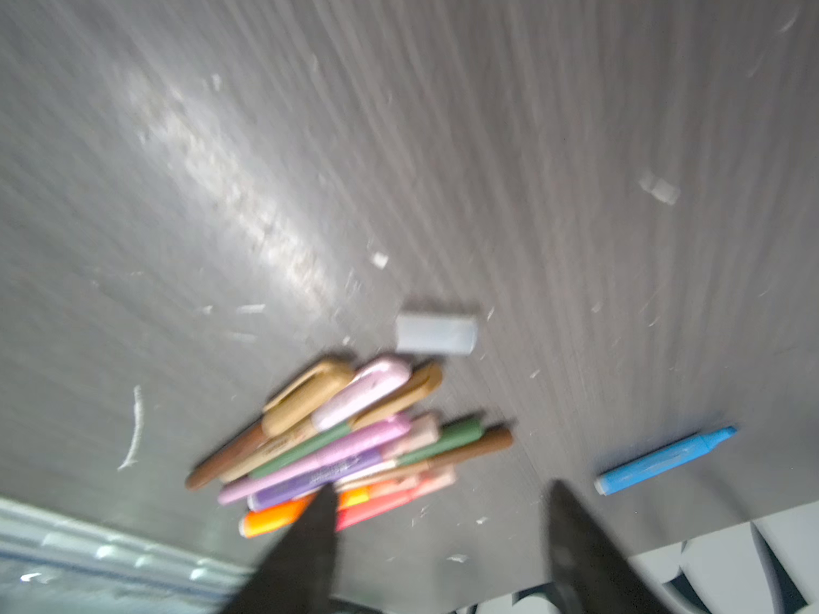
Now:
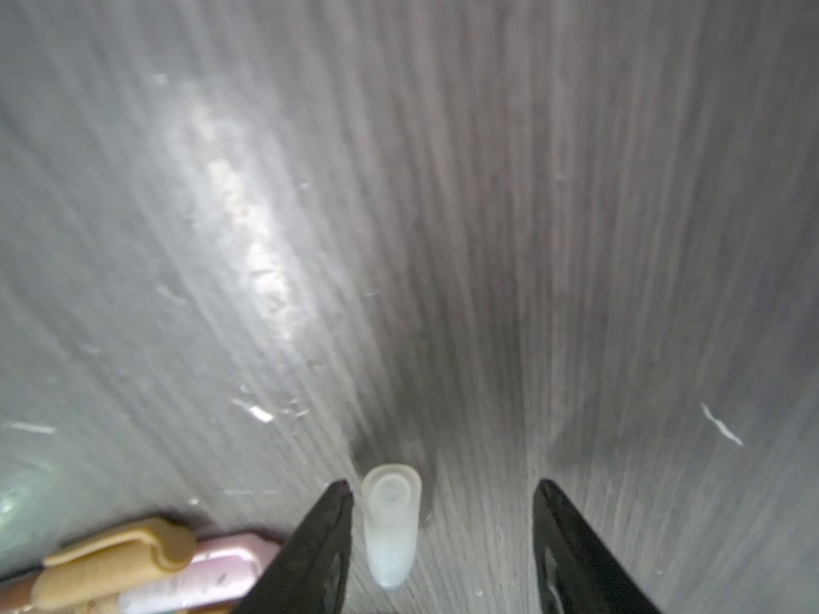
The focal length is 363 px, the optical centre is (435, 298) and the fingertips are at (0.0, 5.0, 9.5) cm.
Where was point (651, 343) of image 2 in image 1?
[597, 145]
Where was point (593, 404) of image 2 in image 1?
[573, 199]
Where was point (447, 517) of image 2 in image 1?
[500, 312]
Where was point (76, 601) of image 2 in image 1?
[292, 424]
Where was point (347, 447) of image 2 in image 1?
[434, 270]
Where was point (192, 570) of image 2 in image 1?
[353, 386]
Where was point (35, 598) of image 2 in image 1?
[266, 430]
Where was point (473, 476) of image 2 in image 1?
[511, 274]
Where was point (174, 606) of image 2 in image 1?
[348, 413]
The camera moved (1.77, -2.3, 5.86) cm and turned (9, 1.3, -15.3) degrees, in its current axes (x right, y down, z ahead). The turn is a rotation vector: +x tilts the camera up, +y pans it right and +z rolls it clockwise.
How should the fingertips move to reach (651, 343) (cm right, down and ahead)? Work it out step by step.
Match in image 1: (597, 145)
Lens distortion: small, but non-square pixels can throw off triangulation
Depth by eye ≈ 7.7 cm
Right of the camera = (x - centre x) · depth / focal length = (651 - 435) · 7.7 / 363 = 4.6 cm
Down from the camera = (y - centre y) · depth / focal length = (343 - 298) · 7.7 / 363 = 1.0 cm
From the fingertips = (right, down, depth) - fingertips = (4.6, 1.0, 7.7) - (0.0, 5.0, 9.5) = (4.6, -4.0, -1.8) cm
Would the fingertips close on that exact spot? no
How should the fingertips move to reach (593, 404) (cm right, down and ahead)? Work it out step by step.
Match in image 1: (573, 199)
Lens distortion: small, but non-square pixels can throw off triangulation
Depth by eye ≈ 8.7 cm
Right of the camera = (x - centre x) · depth / focal length = (593 - 435) · 8.7 / 363 = 3.8 cm
Down from the camera = (y - centre y) · depth / focal length = (404 - 298) · 8.7 / 363 = 2.5 cm
From the fingertips = (right, down, depth) - fingertips = (3.8, 2.5, 8.7) - (0.0, 5.0, 9.5) = (3.8, -2.5, -0.8) cm
Would the fingertips close on that exact spot? no
